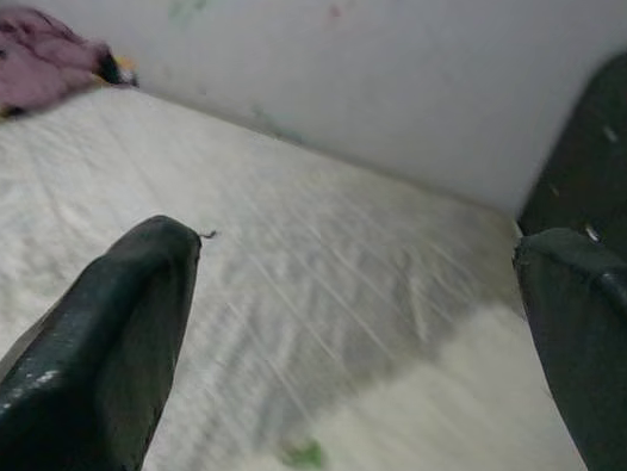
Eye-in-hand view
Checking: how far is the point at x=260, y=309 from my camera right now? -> About 722 millimeters
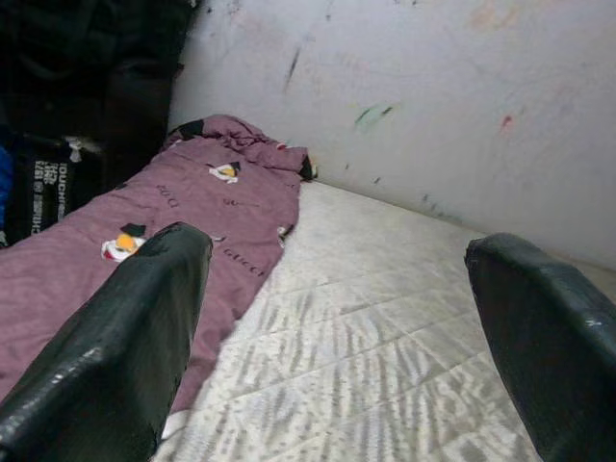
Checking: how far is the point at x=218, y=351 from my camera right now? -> About 575 millimeters
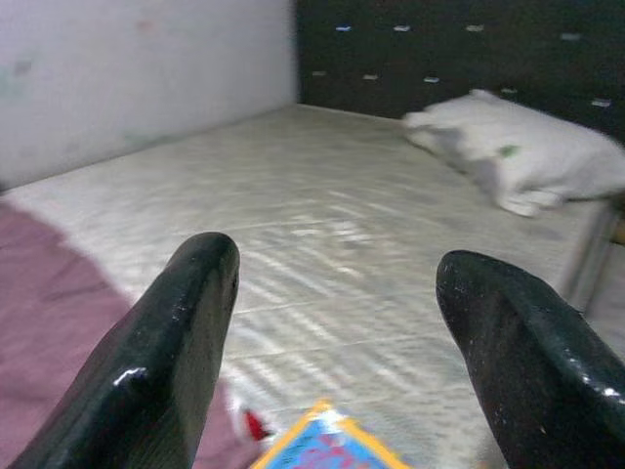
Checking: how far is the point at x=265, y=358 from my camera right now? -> About 556 millimeters
